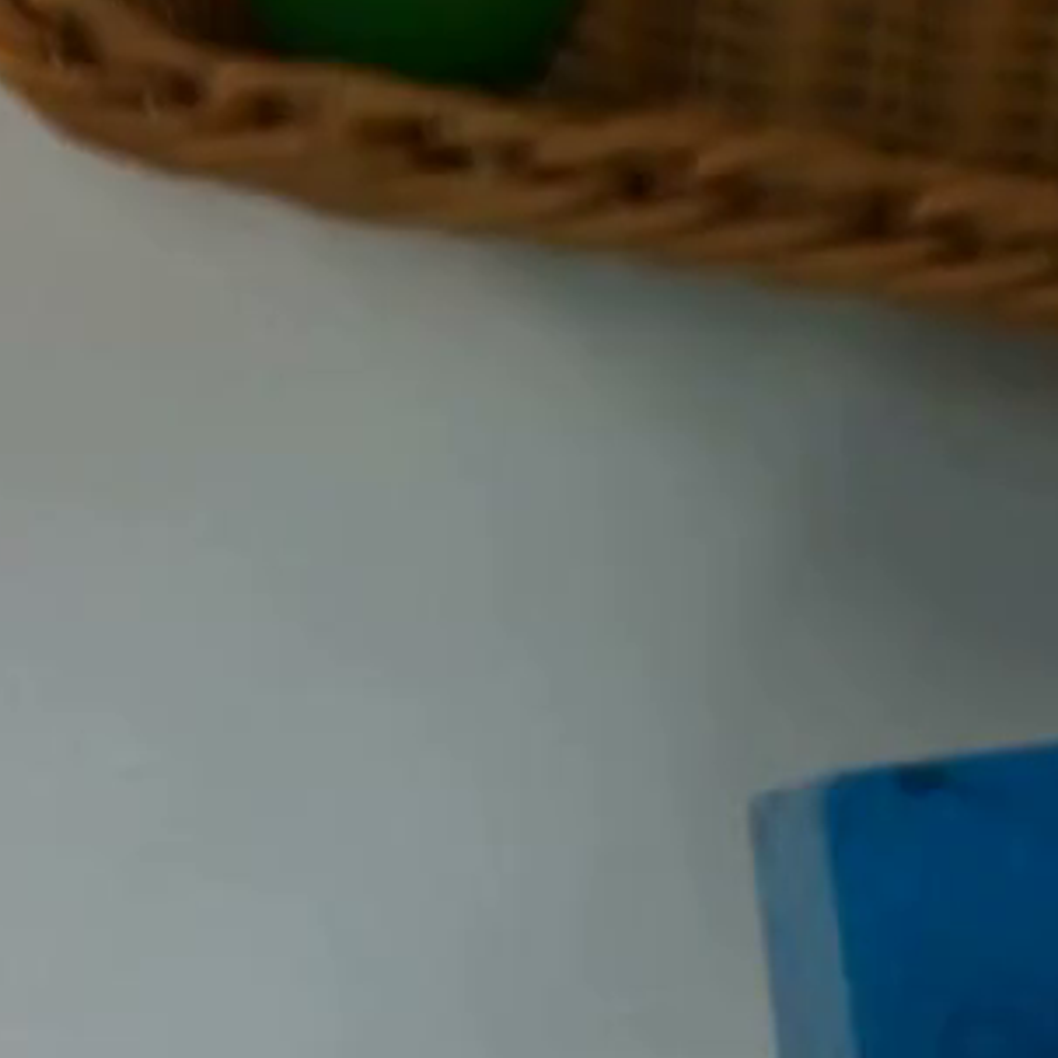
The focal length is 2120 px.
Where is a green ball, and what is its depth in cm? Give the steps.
Pixel: (455, 19)
Edges: (256, 20), (570, 20)
Size in pixels = 570 - 256 = 314 px
Actual size ≈ 4.1 cm
Depth = focal length × actual size / size in pixels = 2120 × 4.1 / 314 = 27.7 cm
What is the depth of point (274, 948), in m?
0.292
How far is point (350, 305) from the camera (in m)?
0.306
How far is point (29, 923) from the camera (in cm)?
29.4
